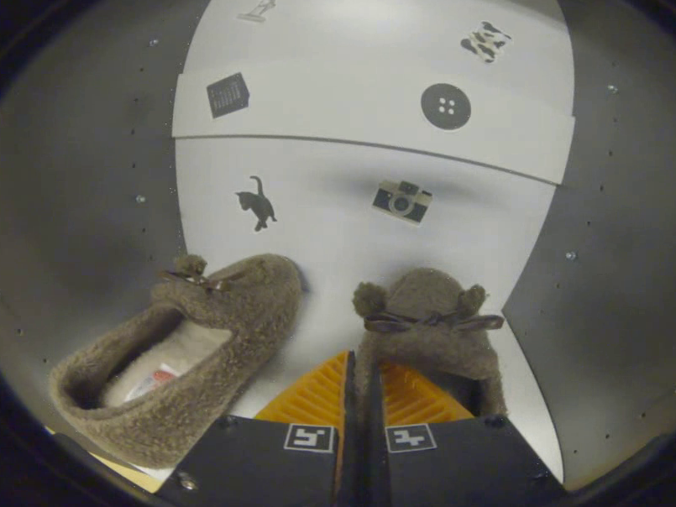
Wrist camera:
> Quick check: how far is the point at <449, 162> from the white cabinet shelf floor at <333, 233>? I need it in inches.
approx. 4.9 in
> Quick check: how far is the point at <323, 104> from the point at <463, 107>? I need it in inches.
approx. 4.3 in
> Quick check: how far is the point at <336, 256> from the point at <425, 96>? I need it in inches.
approx. 7.1 in
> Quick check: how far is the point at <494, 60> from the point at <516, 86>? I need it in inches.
approx. 1.2 in
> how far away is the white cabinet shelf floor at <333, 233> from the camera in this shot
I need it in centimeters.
approx. 24.4 cm
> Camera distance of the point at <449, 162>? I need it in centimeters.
approx. 18.9 cm
